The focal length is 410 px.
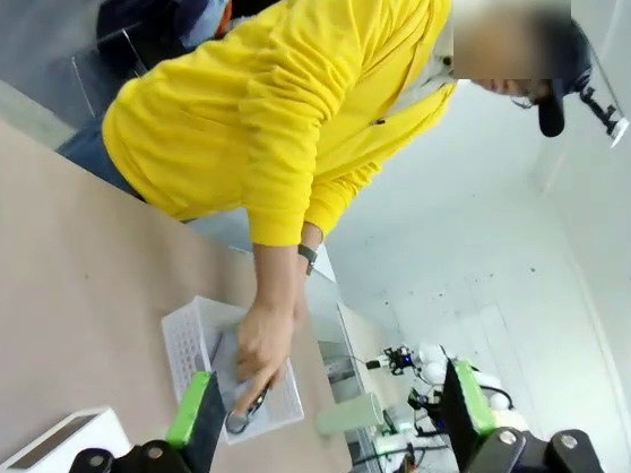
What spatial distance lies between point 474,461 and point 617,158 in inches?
121.75

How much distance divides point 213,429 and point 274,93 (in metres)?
0.48

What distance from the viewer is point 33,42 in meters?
1.46

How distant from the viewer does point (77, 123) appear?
1.79 m

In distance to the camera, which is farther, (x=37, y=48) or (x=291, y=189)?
(x=37, y=48)

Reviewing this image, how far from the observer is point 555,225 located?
3.12 meters

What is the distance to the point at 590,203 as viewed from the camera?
2.73 m

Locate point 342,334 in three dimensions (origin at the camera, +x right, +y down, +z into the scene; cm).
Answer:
(13.1, 47.8, 195.4)

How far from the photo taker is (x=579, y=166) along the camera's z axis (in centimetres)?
275.7

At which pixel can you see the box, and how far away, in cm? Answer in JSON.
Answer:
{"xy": [58, 454], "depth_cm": 25.0}

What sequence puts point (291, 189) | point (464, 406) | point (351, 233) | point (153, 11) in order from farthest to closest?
1. point (351, 233)
2. point (153, 11)
3. point (291, 189)
4. point (464, 406)

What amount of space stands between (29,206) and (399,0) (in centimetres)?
58.9

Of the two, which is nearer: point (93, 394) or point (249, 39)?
point (93, 394)

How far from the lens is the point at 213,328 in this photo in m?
0.70

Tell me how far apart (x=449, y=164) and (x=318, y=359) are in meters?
2.30

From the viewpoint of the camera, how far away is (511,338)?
9.778 ft

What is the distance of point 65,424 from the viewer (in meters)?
0.33

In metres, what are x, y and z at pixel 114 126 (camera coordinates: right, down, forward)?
(-0.343, -0.195, 0.630)
